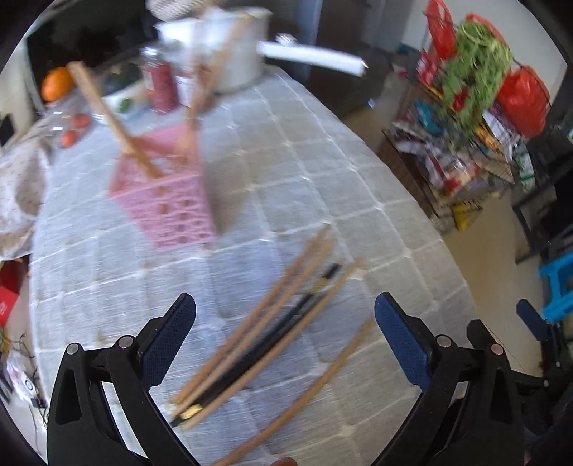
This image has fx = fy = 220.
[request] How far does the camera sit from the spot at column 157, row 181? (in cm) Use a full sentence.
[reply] Along the camera's viewing axis, the spot at column 157, row 181 is 13.3 centimetres out.
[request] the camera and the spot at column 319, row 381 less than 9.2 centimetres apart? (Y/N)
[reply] N
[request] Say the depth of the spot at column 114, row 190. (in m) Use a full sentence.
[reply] Relative to the camera, the spot at column 114, row 190 sits at a depth of 0.128 metres.
